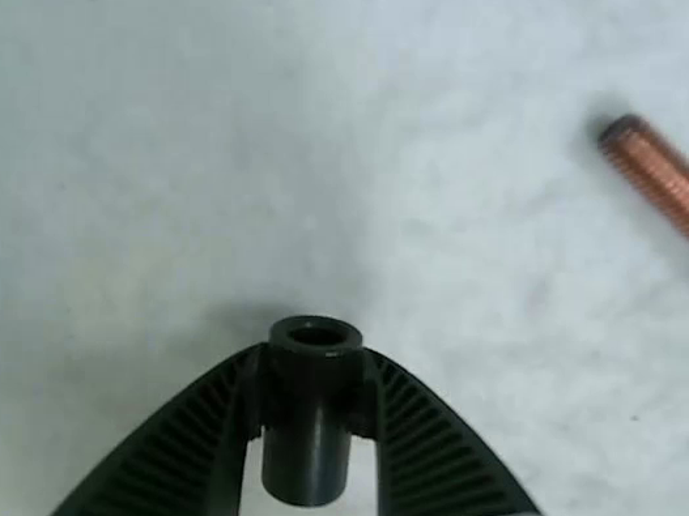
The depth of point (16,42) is 10.7 cm.
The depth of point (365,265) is 11.9 cm.
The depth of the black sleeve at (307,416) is 11.4 cm.
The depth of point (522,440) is 13.2 cm.
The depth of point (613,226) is 11.7 cm.
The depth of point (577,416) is 13.0 cm.
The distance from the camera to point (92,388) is 12.6 cm.
